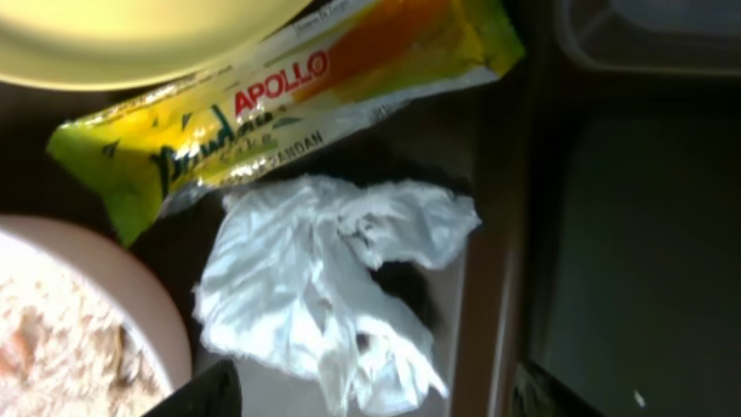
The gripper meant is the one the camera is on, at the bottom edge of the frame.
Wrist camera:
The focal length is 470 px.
L/R offset from the fingertips to the small yellow-green plastic snack wrapper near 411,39	1.1 centimeters to the right
forward fingertip travel left to the white bowl near 123,284	3.5 centimeters
the white bowl near 123,284 in-plane fingertip correction	6.7 centimeters to the left, 0.6 centimeters up
TCP to the small yellow-green plastic snack wrapper along tool axis	7.3 centimeters
